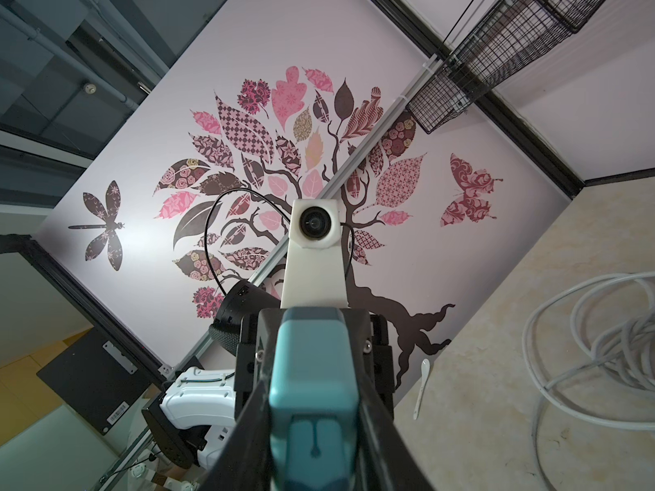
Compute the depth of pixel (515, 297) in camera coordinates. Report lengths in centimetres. 60.4
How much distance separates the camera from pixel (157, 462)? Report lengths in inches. 32.4
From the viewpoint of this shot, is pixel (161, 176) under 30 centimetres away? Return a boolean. False
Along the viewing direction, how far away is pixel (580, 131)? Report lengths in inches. 24.3
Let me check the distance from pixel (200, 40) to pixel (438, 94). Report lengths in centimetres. 60.1
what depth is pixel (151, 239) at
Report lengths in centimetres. 68.4
